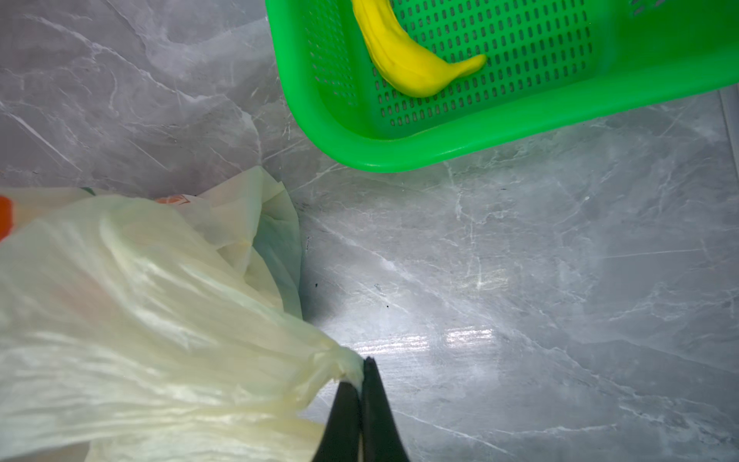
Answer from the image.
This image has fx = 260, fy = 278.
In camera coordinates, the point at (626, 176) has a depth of 20.3 centimetres.
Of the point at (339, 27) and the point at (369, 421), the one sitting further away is the point at (339, 27).
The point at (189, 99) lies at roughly 27.9 centimetres from the camera.
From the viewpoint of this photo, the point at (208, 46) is 27.1 centimetres away.
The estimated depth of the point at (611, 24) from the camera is 19.4 centimetres.
